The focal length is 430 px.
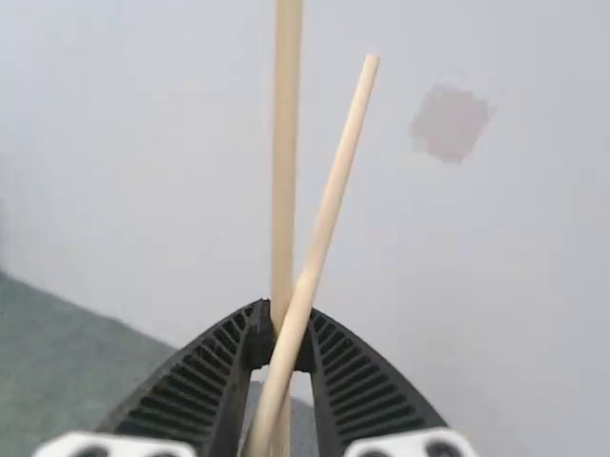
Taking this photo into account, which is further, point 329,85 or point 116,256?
point 116,256

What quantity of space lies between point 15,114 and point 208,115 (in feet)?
0.871

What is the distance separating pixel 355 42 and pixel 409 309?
279 mm

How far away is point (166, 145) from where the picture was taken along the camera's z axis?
0.486 metres

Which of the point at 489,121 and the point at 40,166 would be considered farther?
the point at 40,166

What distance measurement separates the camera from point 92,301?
61.0 cm

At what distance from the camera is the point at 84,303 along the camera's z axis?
0.615m

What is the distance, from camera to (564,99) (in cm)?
36.8

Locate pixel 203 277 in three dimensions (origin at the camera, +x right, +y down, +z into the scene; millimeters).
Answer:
(-121, 66, 538)

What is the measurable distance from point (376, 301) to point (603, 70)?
296 mm

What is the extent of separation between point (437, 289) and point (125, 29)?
424mm

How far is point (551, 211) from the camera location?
0.398 meters

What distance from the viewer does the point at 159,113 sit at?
474 mm

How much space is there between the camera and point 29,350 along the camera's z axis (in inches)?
19.89

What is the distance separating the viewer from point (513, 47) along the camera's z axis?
367mm

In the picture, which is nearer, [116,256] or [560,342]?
[560,342]

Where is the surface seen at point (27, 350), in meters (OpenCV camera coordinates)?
(-0.318, 0.147, 0.505)

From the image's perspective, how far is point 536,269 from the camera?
420mm

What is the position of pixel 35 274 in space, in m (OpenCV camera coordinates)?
(-0.382, 0.072, 0.627)

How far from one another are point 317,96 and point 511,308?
0.945 ft
